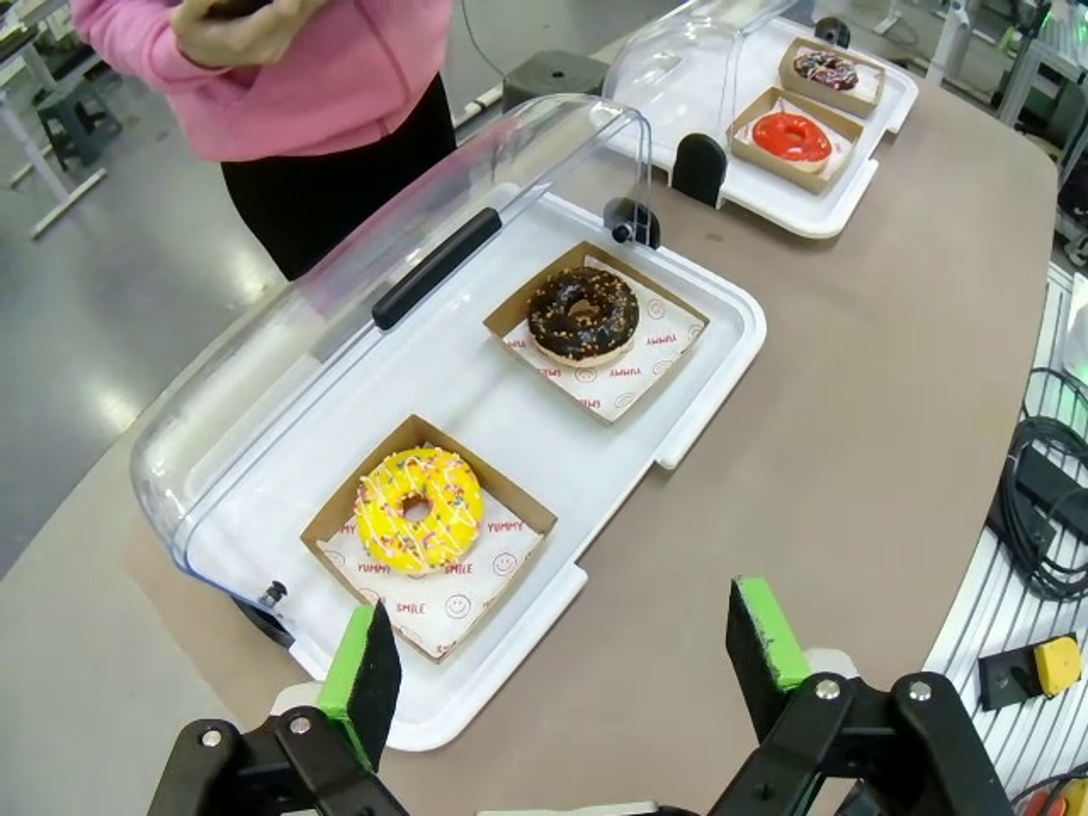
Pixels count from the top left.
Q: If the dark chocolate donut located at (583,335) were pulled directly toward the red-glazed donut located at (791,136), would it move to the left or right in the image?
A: right
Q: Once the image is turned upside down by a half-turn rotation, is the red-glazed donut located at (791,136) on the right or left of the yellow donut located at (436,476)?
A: left
